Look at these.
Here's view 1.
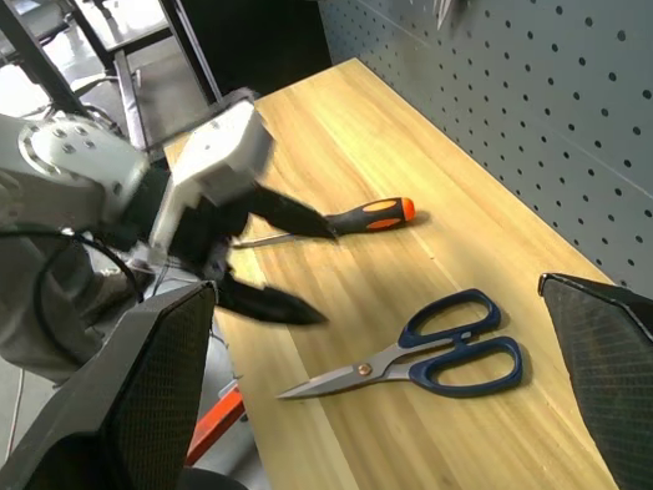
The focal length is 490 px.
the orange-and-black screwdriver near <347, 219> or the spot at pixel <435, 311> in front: The spot at pixel <435, 311>.
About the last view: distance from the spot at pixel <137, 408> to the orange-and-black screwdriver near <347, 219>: 39.2 cm.
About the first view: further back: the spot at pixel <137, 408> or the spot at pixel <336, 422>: The spot at pixel <336, 422>.
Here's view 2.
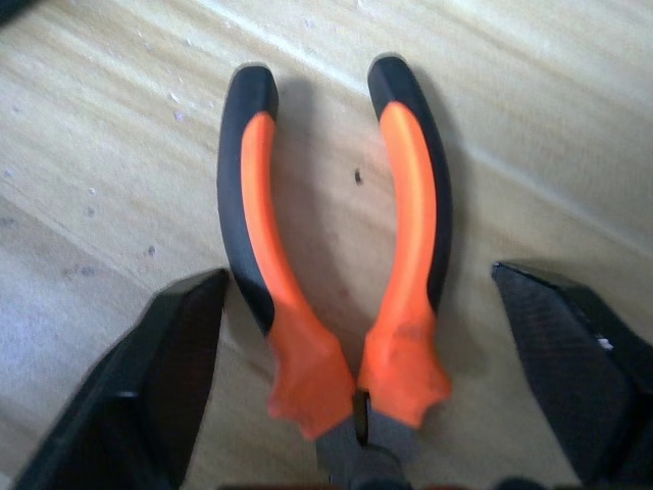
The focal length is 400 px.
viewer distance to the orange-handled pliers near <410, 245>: 9.7 cm.
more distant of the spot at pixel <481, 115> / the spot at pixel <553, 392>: The spot at pixel <481, 115>.
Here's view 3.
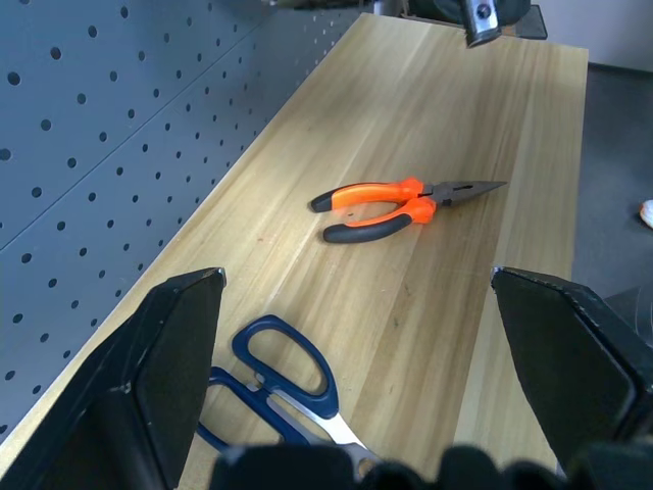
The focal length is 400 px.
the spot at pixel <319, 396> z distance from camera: 23.8 cm.
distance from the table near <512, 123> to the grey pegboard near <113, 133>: 35.4 cm.
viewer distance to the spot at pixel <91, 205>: 23.4 cm.
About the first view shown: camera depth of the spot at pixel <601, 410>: 8.3 cm.
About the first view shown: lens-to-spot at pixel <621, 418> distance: 7.7 cm.
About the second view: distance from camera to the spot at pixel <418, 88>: 10.9 cm.
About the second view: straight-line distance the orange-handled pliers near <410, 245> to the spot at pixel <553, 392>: 4.2 cm.
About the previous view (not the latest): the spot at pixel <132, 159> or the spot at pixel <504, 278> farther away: The spot at pixel <132, 159>.
